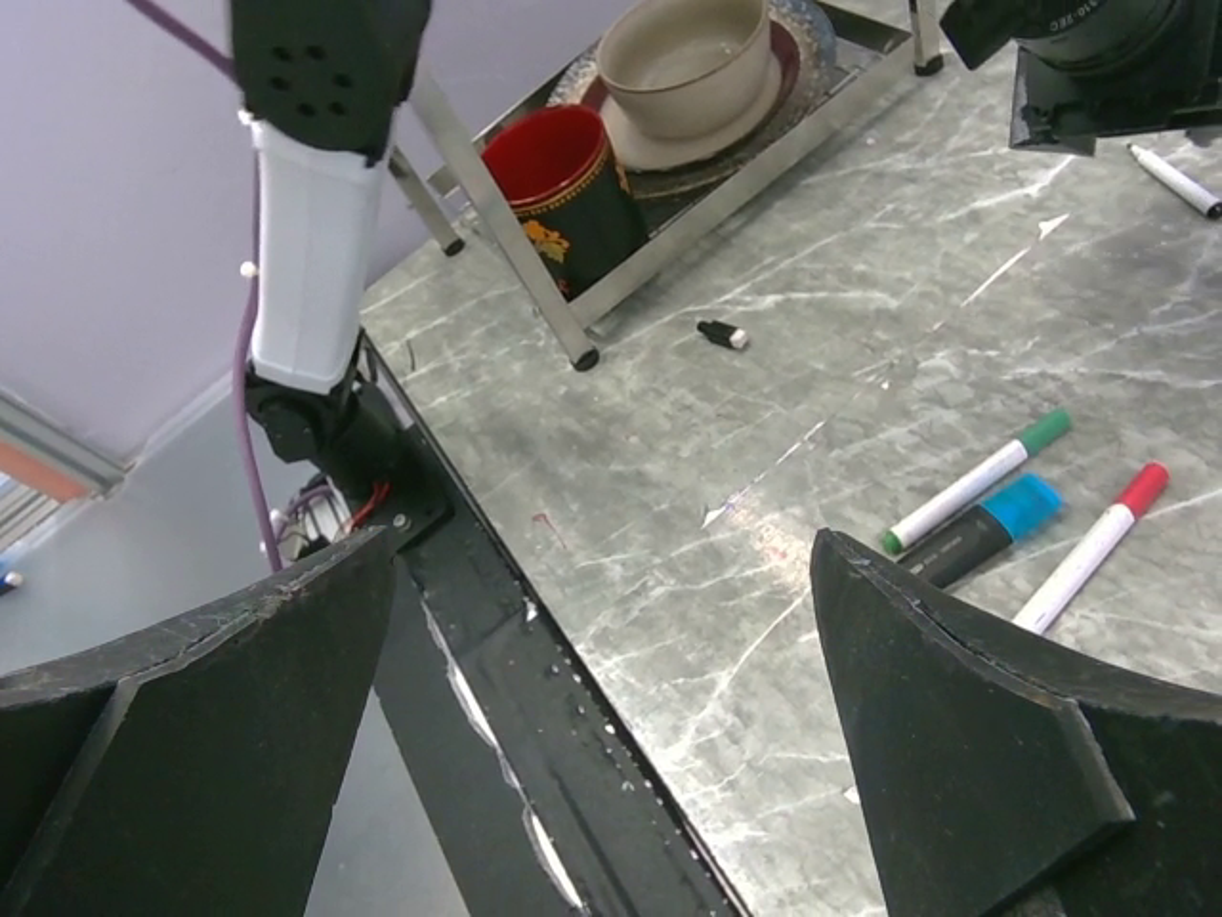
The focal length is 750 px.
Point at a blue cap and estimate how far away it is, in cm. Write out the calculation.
Position in the image: (1024, 507)
Edges: (1000, 523), (1051, 486)
Size in the image = sqrt((1051 - 1000)^2 + (523 - 486)^2) = 63 px
True size ≈ 3.3 cm
Distance from the camera = focal length * true size / size in the image = 750 * 3.3 / 63 = 39.3 cm
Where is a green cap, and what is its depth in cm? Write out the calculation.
Position in the image: (1054, 425)
Edges: (1024, 446), (1068, 415)
Size in the image = sqrt((1068 - 1024)^2 + (446 - 415)^2) = 54 px
True size ≈ 3.0 cm
Distance from the camera = focal length * true size / size in the image = 750 * 3.0 / 54 = 41.7 cm
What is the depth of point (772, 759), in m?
0.378
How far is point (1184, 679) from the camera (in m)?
0.329
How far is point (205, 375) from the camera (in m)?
0.797
